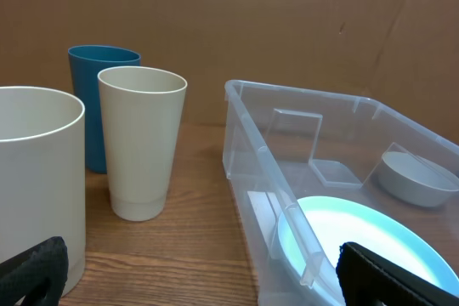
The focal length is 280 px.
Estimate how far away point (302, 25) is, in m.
0.528
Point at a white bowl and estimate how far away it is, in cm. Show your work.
Position in the image: (420, 182)
Edge pixels: (381, 165), (451, 195)
Apparent size = √((451 - 381)² + (195 - 165)²) = 76 px
Physical size ≈ 11.1 cm
Distance = focal length × physical size / apparent size = 280 × 11.1 / 76 = 40.9 cm
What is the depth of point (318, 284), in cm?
15.3
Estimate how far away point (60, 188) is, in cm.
18.0
